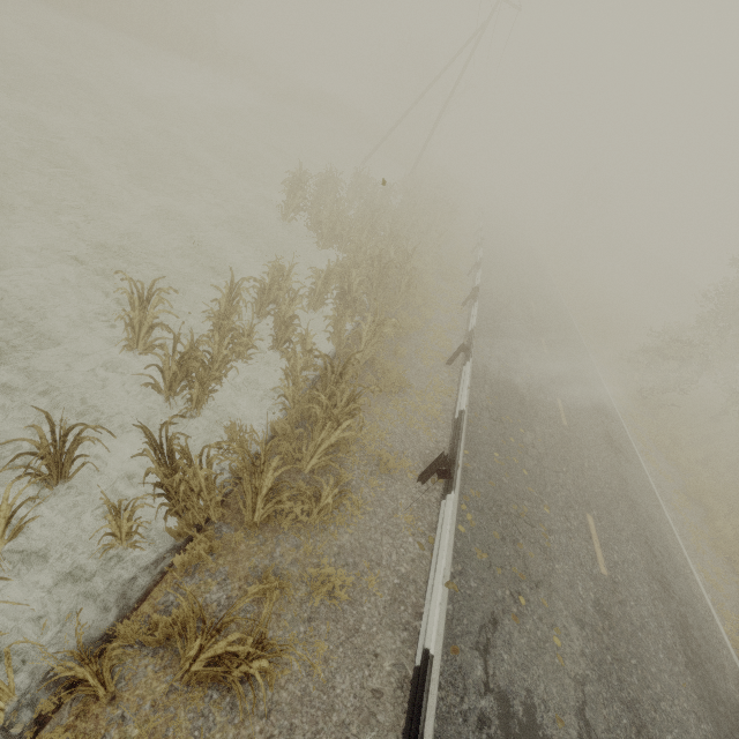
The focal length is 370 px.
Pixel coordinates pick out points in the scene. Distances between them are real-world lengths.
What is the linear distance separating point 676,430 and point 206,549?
63.4 feet

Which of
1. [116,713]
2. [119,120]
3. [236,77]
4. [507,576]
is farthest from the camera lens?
[236,77]

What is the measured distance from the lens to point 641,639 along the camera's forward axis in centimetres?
696

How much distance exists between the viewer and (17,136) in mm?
10469

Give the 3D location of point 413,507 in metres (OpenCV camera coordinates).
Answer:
(0.84, 2.62, 7.00)

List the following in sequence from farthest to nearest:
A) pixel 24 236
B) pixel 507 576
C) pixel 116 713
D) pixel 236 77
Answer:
pixel 236 77
pixel 24 236
pixel 507 576
pixel 116 713

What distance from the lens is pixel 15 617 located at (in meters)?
4.05

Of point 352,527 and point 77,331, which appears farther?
point 77,331

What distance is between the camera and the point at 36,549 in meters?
4.52

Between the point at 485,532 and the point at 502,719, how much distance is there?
2725 millimetres

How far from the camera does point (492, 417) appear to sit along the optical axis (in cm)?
1028

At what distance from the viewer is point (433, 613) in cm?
477

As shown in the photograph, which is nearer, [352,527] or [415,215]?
[352,527]

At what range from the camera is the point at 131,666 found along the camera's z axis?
138 inches

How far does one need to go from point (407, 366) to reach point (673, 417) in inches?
684

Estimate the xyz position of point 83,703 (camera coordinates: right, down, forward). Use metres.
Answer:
(-2.76, 3.23, 3.57)

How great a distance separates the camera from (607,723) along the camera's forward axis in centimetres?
548

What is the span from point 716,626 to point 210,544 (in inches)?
444

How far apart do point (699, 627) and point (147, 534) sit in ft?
36.8

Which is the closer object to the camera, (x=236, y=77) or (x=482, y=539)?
(x=482, y=539)

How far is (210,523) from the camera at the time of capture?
5.29m
